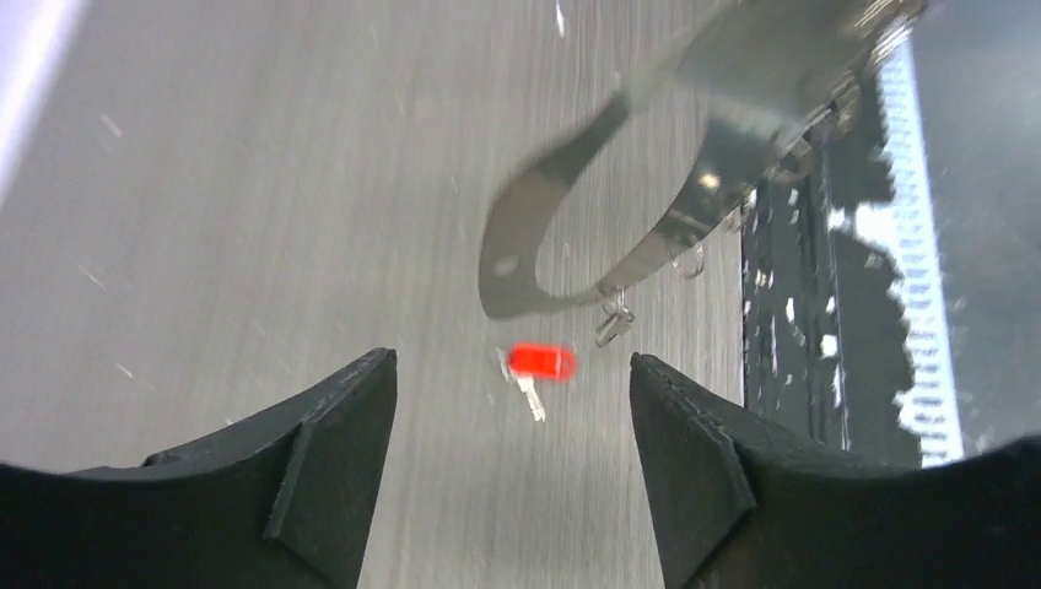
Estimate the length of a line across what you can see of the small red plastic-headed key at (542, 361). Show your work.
Actual span: about 5.0 cm
Endpoints: (507, 357), (575, 365)
Span in pixels = sqrt((575 - 507)^2 + (365 - 357)^2) = 68 px
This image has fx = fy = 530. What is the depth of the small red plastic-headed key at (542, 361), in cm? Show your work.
Depth = focal length * actual span / span in pixels = 530 * 5.0 / 68 = 39.0 cm
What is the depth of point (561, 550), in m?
0.345
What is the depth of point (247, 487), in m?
0.069
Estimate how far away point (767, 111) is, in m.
0.416
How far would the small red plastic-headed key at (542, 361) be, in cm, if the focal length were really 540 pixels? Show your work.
Depth = focal length * actual span / span in pixels = 540 * 5.0 / 68 = 39.7 cm
